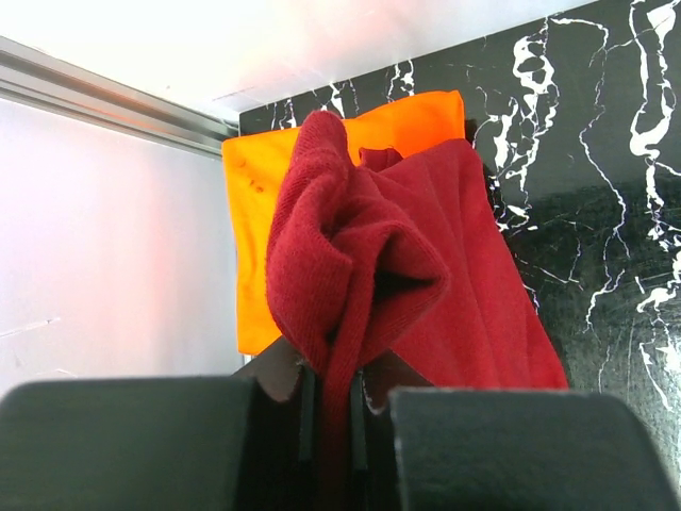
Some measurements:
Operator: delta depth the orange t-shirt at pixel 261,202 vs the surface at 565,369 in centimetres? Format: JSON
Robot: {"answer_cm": 8.6}
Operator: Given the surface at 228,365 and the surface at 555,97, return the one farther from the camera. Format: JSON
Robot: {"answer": "surface at 228,365"}
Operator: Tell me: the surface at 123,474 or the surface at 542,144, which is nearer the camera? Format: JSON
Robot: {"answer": "surface at 123,474"}
